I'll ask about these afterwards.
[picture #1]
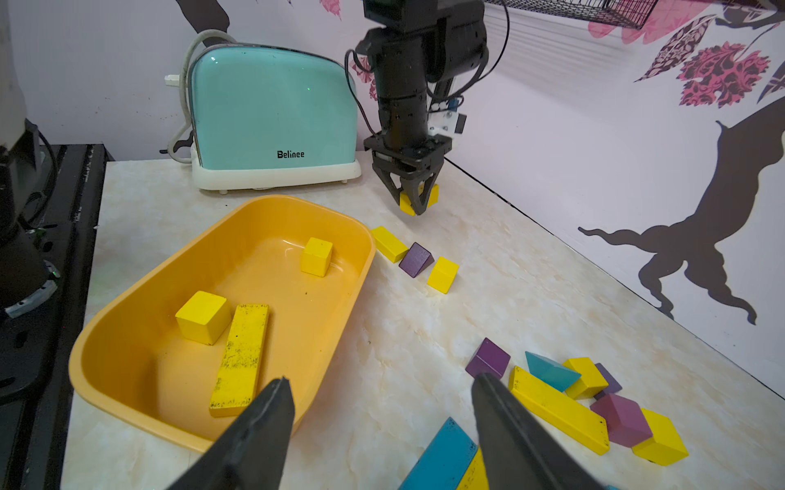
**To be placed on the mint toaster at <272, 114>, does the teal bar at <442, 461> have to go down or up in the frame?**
up

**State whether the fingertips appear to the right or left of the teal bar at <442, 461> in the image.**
left

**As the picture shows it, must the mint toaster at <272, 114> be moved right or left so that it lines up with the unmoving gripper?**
right

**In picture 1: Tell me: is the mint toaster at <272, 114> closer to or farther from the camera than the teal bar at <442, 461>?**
farther

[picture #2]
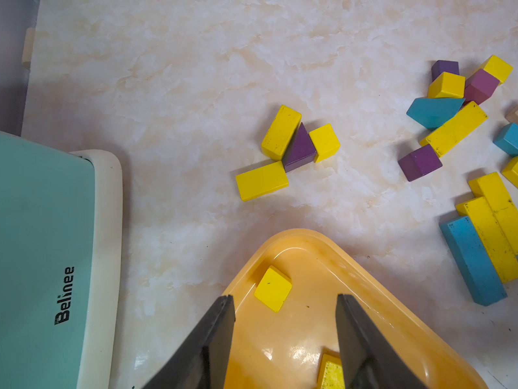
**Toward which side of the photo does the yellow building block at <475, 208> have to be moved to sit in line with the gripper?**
left

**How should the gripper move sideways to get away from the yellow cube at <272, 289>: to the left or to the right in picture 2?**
right

